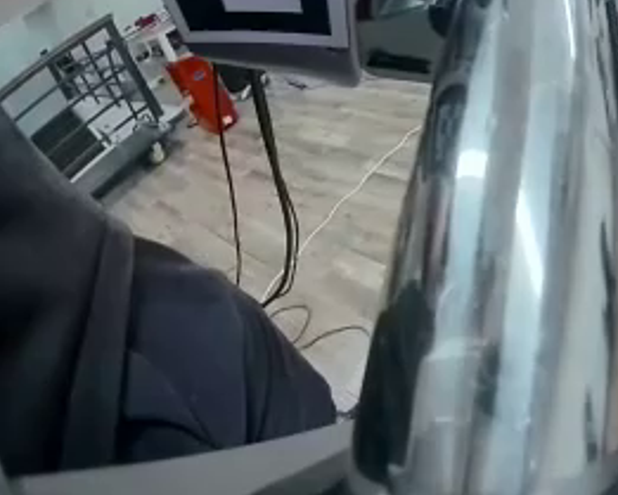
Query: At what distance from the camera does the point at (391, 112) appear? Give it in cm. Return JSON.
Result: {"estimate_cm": 187.0}
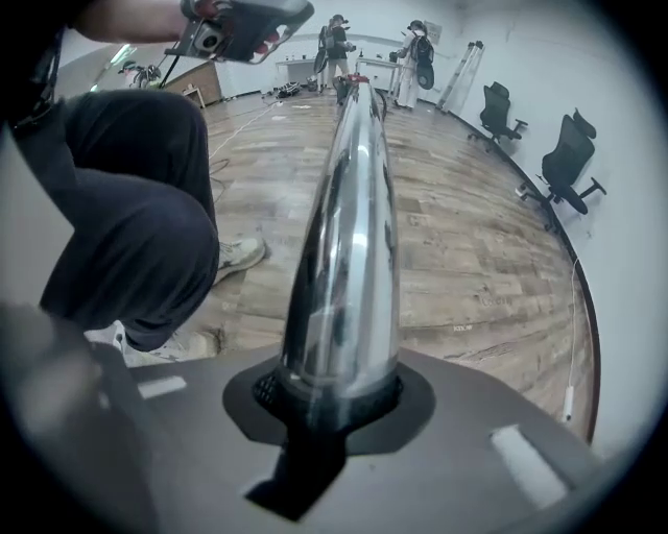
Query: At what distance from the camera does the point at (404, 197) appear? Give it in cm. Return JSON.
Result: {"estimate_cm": 71.8}
